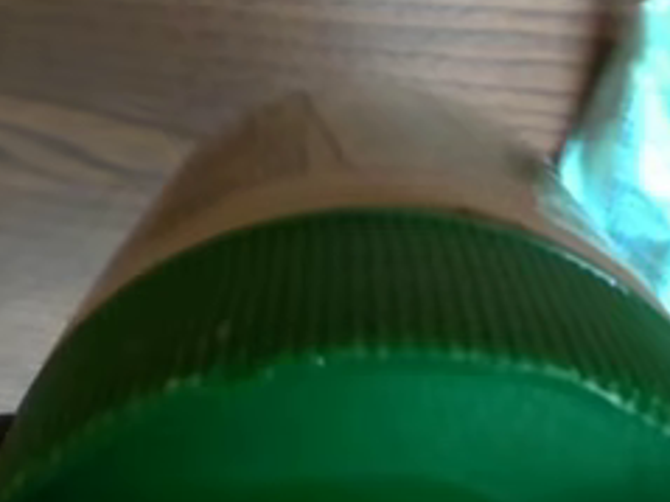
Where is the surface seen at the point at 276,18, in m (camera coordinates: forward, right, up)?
(0.212, -0.014, 0.055)

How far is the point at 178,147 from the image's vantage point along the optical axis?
22.3 centimetres

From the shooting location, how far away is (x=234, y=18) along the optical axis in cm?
21.1

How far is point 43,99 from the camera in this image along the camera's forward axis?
0.214m

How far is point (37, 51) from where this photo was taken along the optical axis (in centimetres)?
20.9

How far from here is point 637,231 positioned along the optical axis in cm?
22.1

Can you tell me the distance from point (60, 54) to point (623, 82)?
132 millimetres

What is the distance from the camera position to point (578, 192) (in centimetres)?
23.1

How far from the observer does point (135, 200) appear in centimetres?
22.9

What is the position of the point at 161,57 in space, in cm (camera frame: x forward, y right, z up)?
(21.3, -4.1, 4.6)

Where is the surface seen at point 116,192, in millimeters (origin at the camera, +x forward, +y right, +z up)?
(227, -54, 15)

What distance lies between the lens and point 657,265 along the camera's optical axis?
22.2 centimetres

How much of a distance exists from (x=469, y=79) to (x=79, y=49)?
0.095 m

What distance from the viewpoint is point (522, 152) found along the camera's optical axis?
235 millimetres
